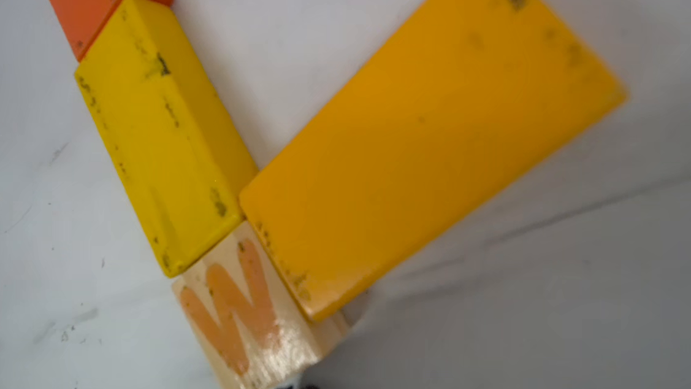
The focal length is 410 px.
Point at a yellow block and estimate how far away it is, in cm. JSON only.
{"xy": [485, 84], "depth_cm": 6.0}
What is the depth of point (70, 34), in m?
0.107
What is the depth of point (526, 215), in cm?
7.2
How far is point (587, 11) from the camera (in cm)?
6.5
